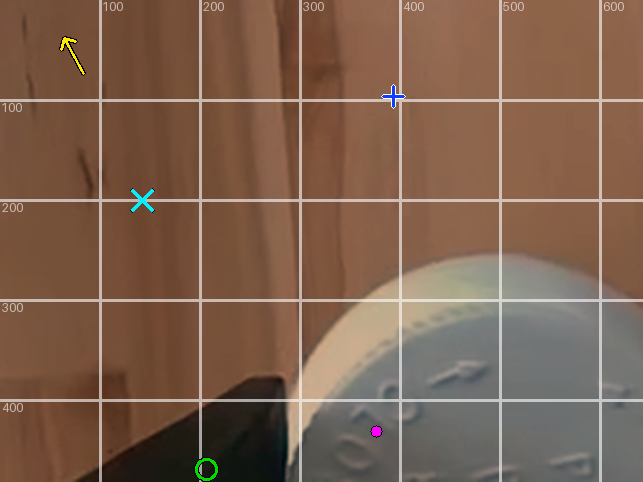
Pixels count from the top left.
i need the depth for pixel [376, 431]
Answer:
The camera is 9.4 centimetres from pixel [376, 431].
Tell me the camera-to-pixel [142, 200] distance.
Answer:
24.6 centimetres.
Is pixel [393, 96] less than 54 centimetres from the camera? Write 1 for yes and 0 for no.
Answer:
1
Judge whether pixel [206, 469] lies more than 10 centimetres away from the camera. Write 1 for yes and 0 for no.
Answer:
0
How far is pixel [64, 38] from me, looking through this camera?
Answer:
Somewhere near 25.2 centimetres.
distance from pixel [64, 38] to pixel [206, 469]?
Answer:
I'd say 19.4 centimetres.
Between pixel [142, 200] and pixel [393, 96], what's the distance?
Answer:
They're about 6.9 centimetres apart.
